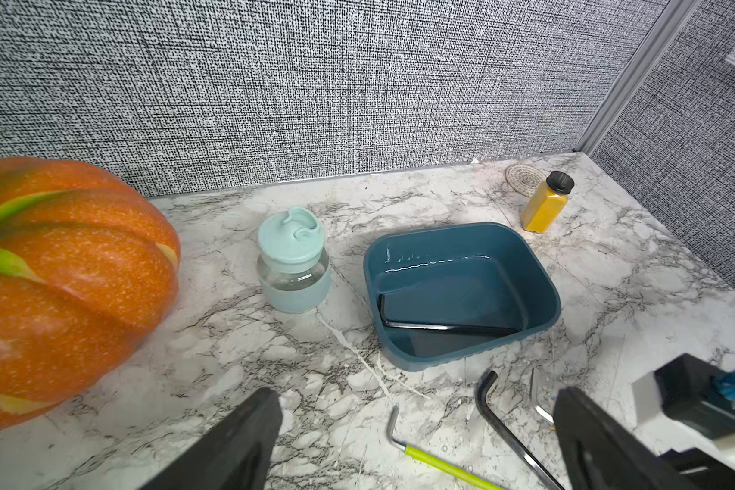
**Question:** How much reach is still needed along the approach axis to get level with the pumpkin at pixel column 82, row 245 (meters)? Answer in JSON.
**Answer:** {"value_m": 0.134}

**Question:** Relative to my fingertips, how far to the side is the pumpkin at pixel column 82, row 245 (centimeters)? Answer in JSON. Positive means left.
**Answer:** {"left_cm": 25.4}

